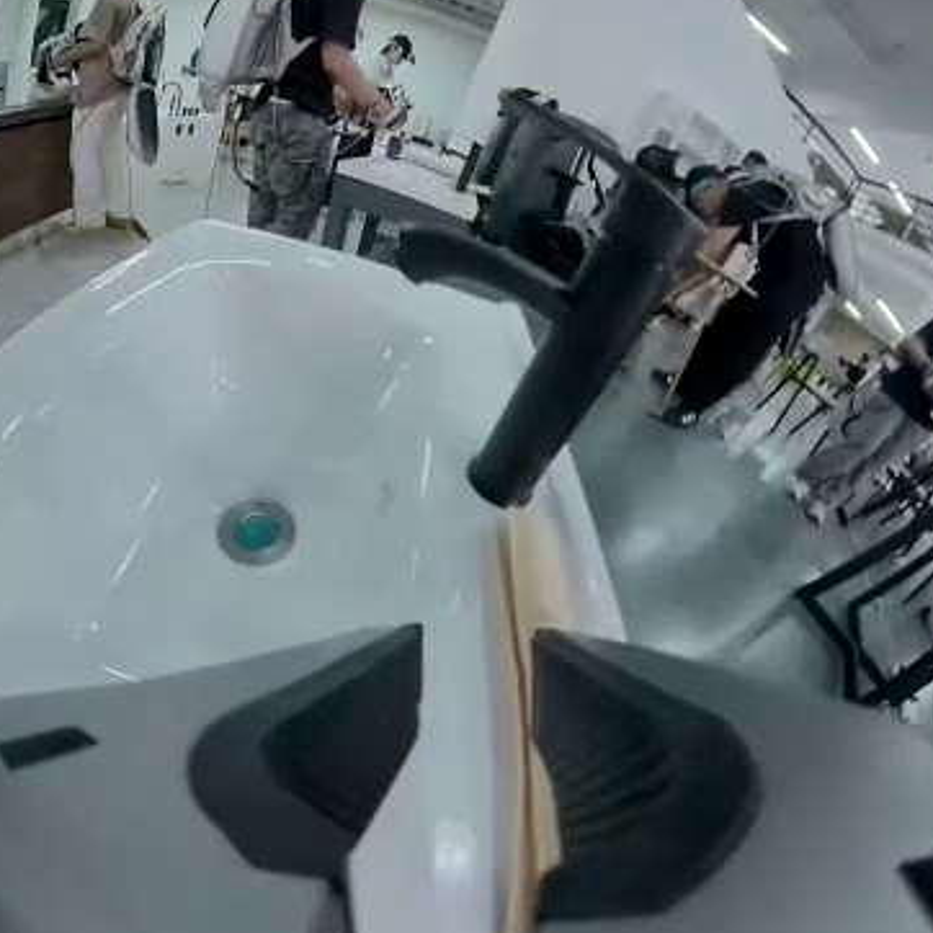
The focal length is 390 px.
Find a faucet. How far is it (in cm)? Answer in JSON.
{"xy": [650, 235], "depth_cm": 14.3}
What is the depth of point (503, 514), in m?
0.226
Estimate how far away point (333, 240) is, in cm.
101.5
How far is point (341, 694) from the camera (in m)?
0.067
